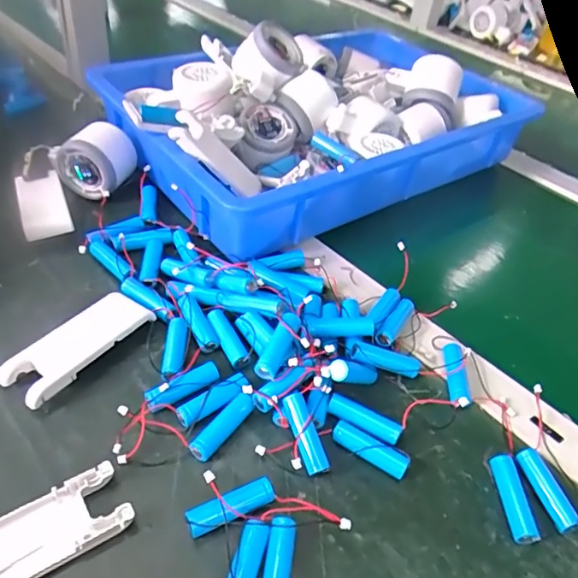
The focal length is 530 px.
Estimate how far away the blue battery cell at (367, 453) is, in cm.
33.5
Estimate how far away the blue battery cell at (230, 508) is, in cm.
30.0
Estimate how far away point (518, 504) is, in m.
0.315
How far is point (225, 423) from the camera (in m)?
0.330
